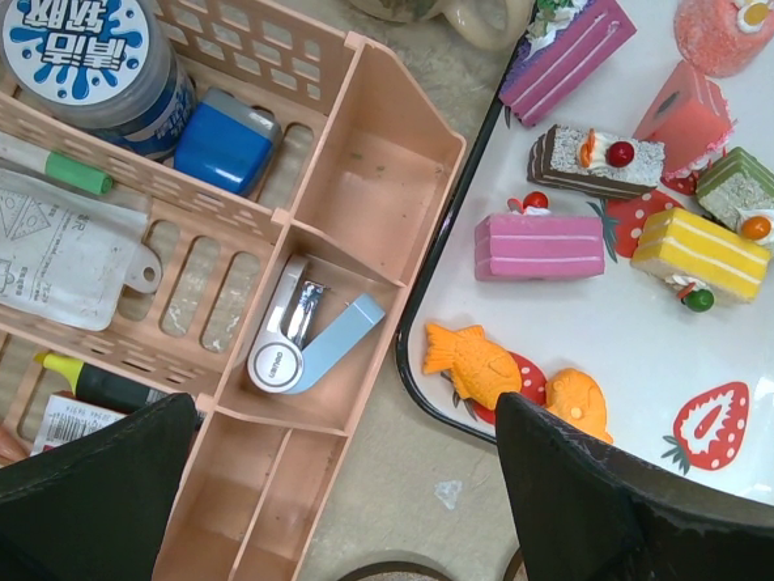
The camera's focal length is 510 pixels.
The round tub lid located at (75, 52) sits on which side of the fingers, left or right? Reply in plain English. The side of the gripper that the round tub lid located at (75, 52) is on is the left.
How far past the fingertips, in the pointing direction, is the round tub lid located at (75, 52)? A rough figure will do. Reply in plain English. Along where the gripper points, the separation between its tips and the round tub lid located at (75, 52) is 14 cm.
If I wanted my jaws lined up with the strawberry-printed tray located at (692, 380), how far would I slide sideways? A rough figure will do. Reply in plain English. The lateral offset of the strawberry-printed tray located at (692, 380) from the gripper fingertips is 21 cm right.
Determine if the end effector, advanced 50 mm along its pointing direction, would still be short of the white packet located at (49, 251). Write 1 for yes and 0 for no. 1
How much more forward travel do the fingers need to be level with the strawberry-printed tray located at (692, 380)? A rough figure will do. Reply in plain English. Projected onto the approach axis, the distance from the fingertips to the strawberry-printed tray located at (692, 380) comes to 10 cm.
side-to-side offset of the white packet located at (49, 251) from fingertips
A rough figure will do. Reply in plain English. To line the gripper up with the white packet located at (49, 251), it needs to move 15 cm left.
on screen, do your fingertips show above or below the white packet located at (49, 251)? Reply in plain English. The fingertips appear below the white packet located at (49, 251) in the photo.
